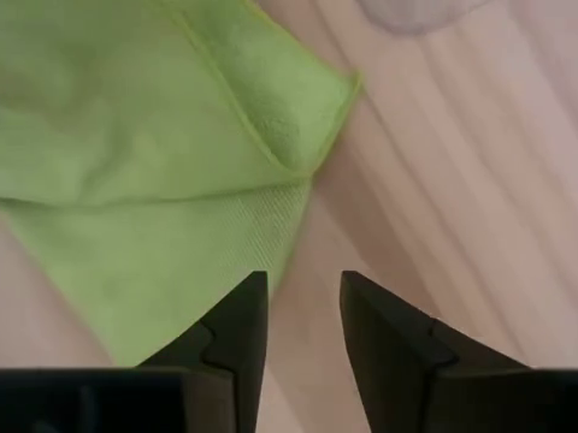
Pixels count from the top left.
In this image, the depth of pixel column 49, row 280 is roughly 20 centimeters.
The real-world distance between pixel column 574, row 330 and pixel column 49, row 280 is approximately 28 centimeters.
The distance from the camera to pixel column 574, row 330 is 21 centimeters.
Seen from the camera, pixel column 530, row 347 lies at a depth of 21 centimeters.
